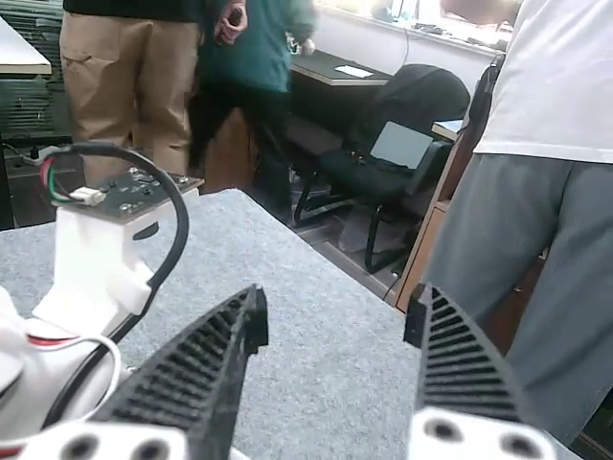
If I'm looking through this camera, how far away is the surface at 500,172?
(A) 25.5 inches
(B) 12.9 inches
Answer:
(A) 25.5 inches
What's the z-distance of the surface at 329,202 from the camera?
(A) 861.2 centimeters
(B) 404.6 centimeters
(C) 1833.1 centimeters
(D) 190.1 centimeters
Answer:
(D) 190.1 centimeters
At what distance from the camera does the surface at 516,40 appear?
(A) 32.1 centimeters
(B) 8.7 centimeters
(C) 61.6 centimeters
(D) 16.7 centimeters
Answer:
(C) 61.6 centimeters
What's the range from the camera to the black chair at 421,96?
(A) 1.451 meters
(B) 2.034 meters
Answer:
(A) 1.451 meters
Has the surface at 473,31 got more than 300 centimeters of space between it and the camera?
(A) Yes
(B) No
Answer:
(B) No
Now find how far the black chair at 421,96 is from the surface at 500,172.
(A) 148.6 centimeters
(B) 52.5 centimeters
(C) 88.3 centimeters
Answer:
(C) 88.3 centimeters
